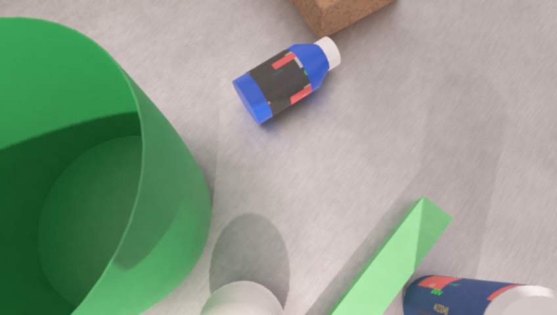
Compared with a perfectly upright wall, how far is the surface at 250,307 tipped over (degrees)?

53 degrees

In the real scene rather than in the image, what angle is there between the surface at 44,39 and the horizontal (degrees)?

90 degrees

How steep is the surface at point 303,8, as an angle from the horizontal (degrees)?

90 degrees

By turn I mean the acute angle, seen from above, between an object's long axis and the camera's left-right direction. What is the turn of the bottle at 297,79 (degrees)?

33 degrees

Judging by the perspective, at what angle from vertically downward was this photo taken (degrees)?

18 degrees

